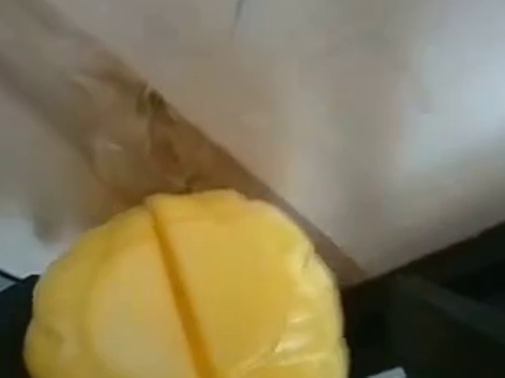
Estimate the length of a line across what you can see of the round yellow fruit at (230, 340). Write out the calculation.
Actual size ≈ 4.6 cm
Endpoints: (29, 372), (343, 323)
Size in pixels = √((343 - 29)² + (372 - 323)²) = 318 px
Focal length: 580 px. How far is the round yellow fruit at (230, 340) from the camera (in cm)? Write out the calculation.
Distance from the camera = focal length · actual size / size in pixels = 580 · 4.6 / 318 = 8.4 cm
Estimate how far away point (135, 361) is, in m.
0.076
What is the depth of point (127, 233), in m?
0.080
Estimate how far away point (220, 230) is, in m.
0.080
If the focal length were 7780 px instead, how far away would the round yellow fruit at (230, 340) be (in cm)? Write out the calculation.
Distance from the camera = focal length · actual size / size in pixels = 7780 · 4.6 / 318 = 112.5 cm
